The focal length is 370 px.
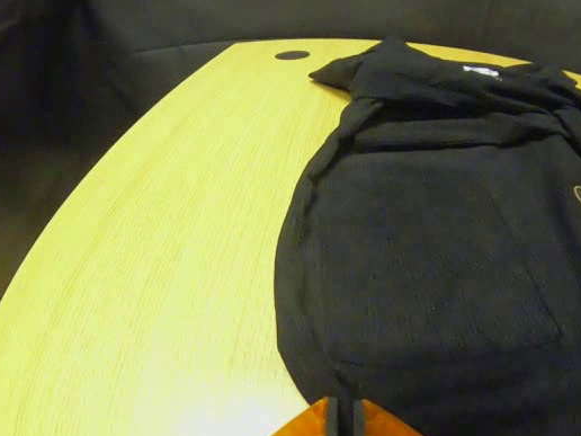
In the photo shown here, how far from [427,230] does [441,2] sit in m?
0.666

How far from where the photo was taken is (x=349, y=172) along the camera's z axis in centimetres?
23.4

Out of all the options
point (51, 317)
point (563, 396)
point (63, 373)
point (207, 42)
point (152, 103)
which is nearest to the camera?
point (563, 396)

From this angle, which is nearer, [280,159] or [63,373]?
[63,373]

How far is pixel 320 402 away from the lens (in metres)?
0.122

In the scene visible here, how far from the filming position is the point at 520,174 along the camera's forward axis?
0.216m

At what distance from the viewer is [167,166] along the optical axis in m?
0.280

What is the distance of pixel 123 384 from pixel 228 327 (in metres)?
0.066

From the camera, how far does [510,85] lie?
0.831 ft

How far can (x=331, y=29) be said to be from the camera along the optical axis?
646 mm

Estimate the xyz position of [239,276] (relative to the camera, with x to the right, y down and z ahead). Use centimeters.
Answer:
(-2.8, 3.5, 19.0)

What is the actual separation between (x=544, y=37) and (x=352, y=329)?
810 millimetres

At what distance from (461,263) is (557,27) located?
75.8 centimetres

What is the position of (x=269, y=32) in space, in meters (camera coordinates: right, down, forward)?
(-0.061, -0.448, 0.665)

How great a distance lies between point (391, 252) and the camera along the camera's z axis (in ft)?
0.588

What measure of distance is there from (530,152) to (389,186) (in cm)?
13.0

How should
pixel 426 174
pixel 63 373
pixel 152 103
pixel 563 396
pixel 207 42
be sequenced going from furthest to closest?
pixel 152 103 > pixel 207 42 > pixel 426 174 > pixel 63 373 > pixel 563 396

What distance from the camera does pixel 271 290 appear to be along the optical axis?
182 mm

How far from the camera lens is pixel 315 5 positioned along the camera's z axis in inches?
24.00

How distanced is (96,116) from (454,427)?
0.887 metres

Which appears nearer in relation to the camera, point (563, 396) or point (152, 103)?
point (563, 396)

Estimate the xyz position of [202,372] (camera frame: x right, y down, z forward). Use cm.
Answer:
(-4.4, 8.0, 15.0)

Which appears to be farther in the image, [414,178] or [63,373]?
[414,178]
